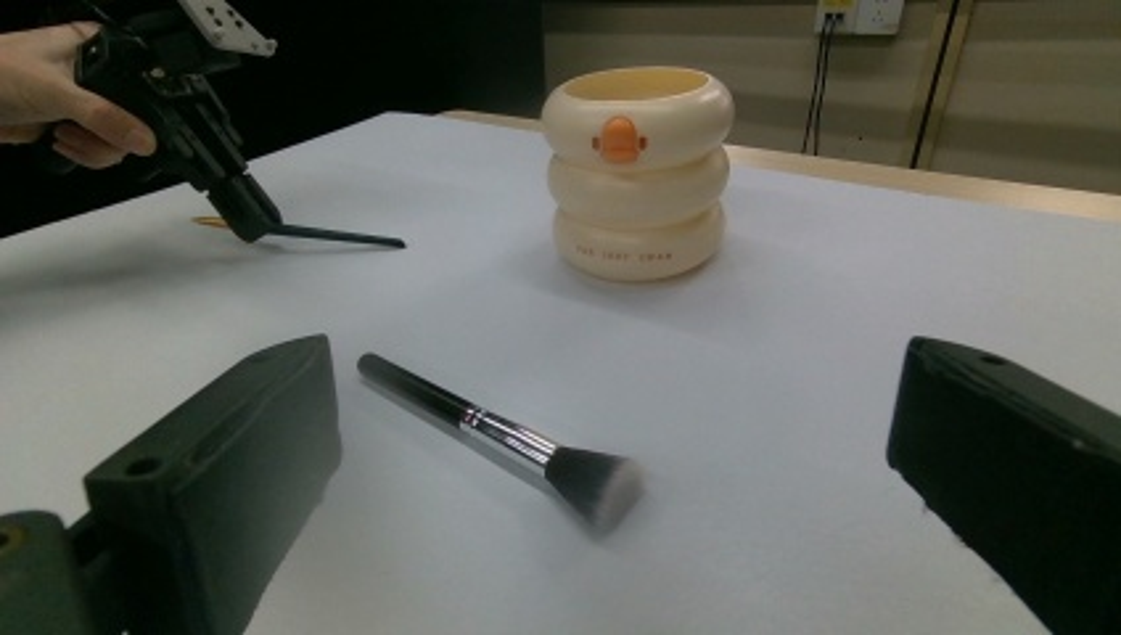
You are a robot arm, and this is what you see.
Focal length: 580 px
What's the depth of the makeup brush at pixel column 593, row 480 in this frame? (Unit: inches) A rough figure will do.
It's about 8 inches away.
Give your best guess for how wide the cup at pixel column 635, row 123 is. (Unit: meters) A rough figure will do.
I'd put it at 0.10 meters.
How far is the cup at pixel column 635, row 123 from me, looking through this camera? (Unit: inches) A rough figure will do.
The depth is 11 inches.
